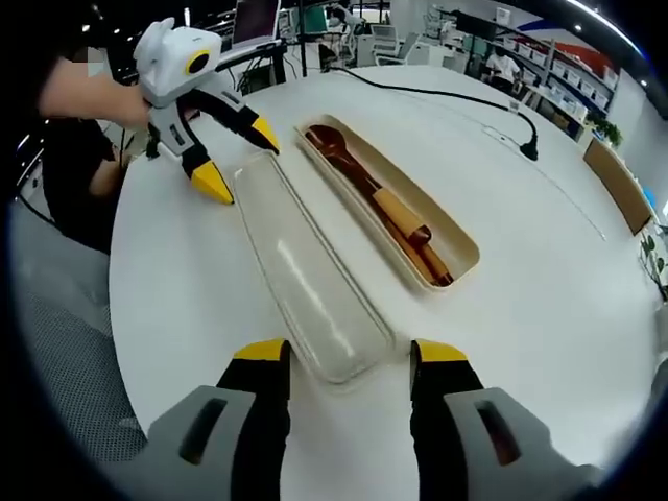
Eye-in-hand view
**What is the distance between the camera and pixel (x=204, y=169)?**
Looks like 15.8 centimetres.

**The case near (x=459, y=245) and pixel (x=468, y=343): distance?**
Around 6.7 centimetres, point to point.

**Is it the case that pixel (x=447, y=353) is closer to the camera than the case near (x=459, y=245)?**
yep

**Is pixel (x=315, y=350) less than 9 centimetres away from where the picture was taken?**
nope

